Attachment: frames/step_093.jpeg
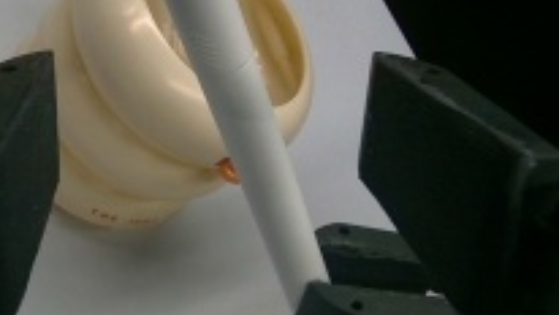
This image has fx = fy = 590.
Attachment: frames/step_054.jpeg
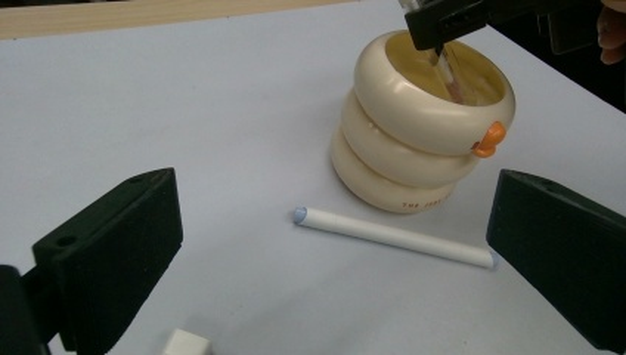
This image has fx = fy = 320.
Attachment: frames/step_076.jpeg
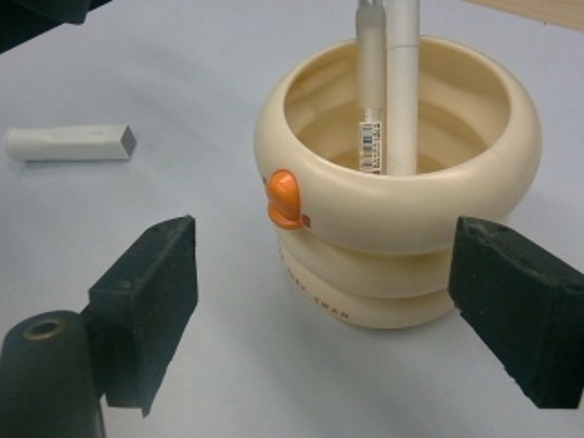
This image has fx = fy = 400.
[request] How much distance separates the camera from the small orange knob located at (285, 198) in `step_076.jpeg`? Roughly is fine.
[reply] It's roughly 129mm from the lens.
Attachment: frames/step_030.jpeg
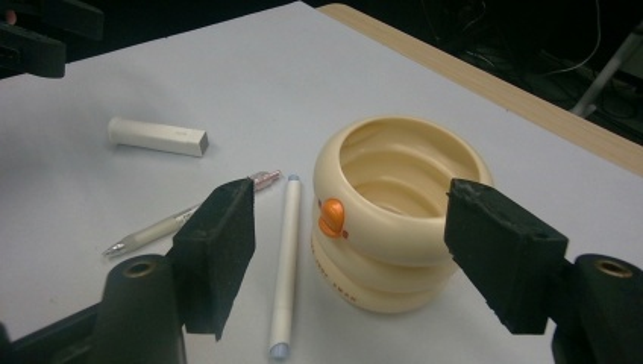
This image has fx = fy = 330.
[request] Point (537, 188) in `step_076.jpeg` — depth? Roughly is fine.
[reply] 228mm.
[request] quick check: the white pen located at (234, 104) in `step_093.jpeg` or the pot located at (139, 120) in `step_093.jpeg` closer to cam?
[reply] The white pen is the nearer one.
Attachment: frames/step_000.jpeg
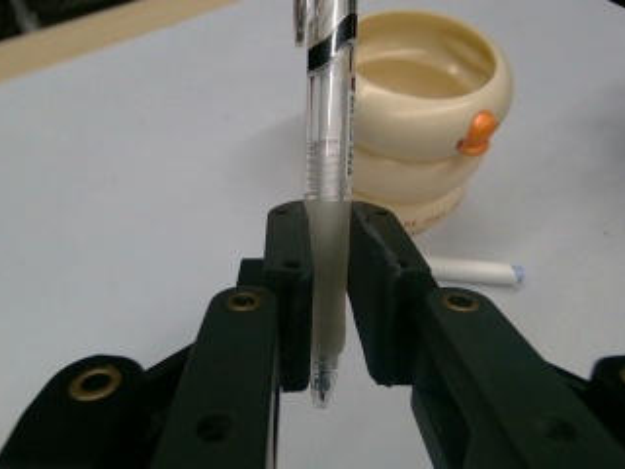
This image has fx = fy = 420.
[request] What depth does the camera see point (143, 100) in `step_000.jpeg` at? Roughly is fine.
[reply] 330mm or so.
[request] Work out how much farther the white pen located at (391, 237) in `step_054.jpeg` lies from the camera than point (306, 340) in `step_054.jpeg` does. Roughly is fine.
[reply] 41mm, approximately.
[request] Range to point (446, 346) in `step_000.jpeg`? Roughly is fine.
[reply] Approximately 65mm.
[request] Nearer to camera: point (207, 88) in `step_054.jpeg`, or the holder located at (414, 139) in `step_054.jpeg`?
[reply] The holder located at (414, 139) in `step_054.jpeg`, it seems.
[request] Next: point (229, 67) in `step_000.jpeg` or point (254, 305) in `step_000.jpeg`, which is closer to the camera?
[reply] I'd say point (254, 305) in `step_000.jpeg`.
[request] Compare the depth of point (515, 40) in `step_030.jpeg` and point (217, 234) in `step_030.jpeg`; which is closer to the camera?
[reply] Point (217, 234) in `step_030.jpeg` is closest.
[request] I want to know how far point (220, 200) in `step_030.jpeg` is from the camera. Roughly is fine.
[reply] Estimated at 84mm.
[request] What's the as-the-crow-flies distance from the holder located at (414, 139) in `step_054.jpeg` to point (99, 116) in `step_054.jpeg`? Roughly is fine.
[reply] It comes to 233mm.
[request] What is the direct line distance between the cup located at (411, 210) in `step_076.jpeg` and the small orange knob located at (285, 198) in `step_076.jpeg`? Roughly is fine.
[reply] It comes to 39mm.
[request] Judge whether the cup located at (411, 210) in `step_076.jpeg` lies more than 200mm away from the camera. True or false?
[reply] false
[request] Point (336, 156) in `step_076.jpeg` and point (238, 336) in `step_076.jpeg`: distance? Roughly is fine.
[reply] 104mm or so.
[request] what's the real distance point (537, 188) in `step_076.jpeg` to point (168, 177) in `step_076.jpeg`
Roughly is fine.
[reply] Close to 229mm.
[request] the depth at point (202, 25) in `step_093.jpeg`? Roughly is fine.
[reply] I'd say 106mm.
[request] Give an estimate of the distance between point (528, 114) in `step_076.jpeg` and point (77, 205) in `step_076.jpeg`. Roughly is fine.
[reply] 259mm or so.
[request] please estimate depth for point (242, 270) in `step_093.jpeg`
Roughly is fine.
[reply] About 302mm.
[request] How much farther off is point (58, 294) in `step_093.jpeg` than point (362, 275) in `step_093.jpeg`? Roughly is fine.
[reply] About 45mm.
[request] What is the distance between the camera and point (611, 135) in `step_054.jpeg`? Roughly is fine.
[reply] The camera is 378mm from point (611, 135) in `step_054.jpeg`.
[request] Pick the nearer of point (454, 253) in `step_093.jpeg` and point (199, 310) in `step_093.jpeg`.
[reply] It's point (454, 253) in `step_093.jpeg`.
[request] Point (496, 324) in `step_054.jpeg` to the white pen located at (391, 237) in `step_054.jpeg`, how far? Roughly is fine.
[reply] Best guess: 85mm.
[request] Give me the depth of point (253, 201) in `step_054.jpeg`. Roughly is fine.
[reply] The depth is 225mm.
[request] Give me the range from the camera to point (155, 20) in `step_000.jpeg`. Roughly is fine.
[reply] Close to 418mm.
